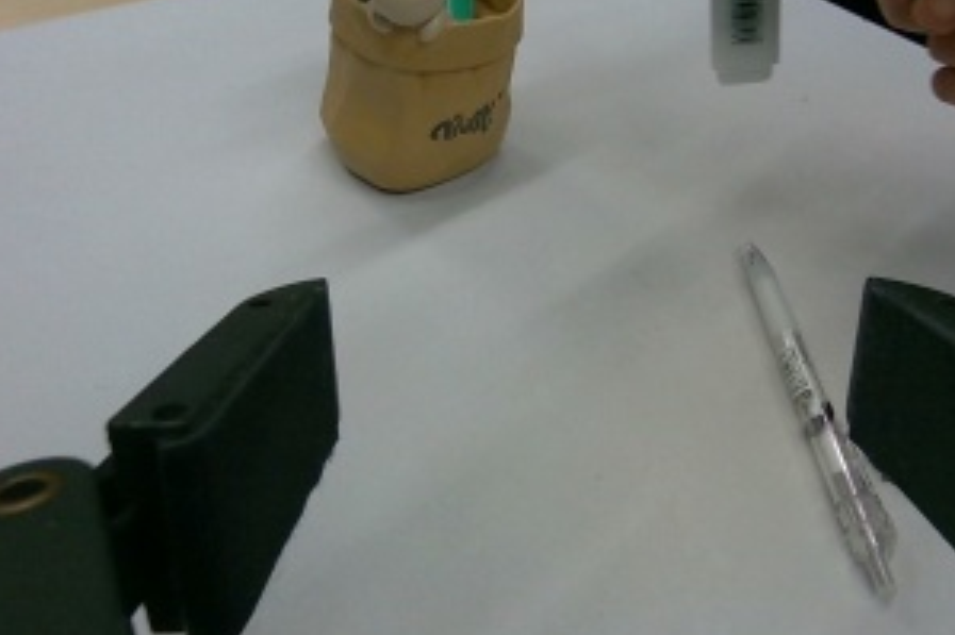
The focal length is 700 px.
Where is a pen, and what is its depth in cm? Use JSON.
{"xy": [812, 413], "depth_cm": 24.8}
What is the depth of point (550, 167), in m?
0.34
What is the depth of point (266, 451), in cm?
7.7
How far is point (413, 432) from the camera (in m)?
0.23
